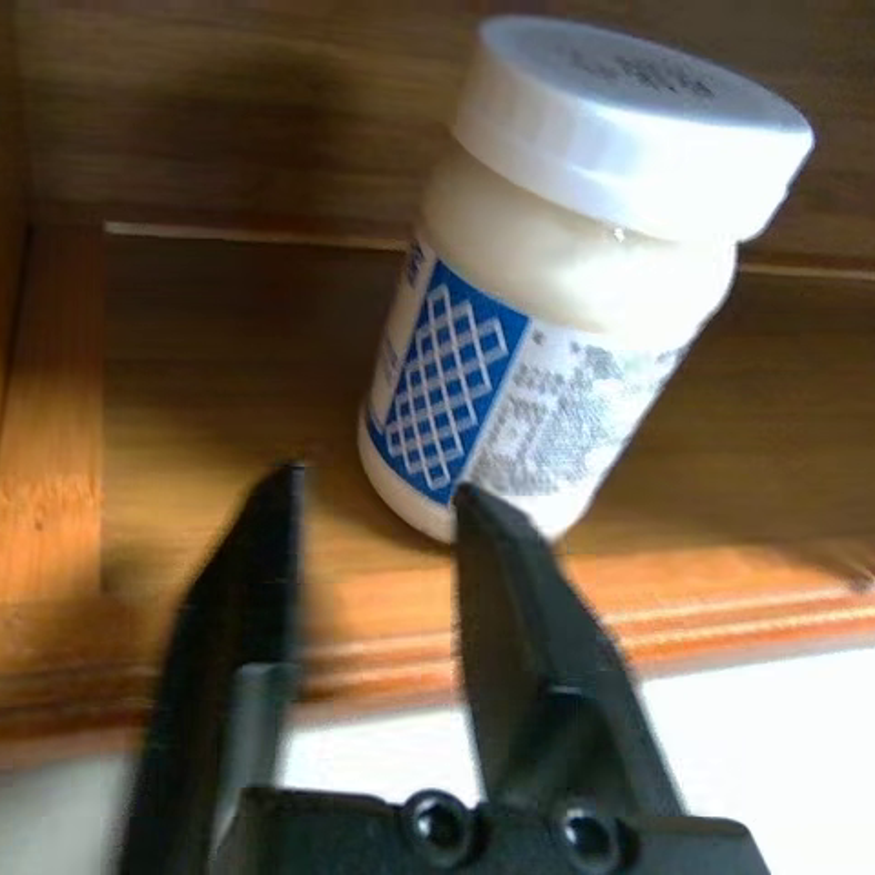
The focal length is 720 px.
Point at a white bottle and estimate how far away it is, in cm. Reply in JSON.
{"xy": [607, 174], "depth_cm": 10.5}
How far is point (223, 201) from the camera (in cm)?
24.6
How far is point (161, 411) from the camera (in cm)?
18.0
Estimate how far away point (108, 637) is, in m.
0.131
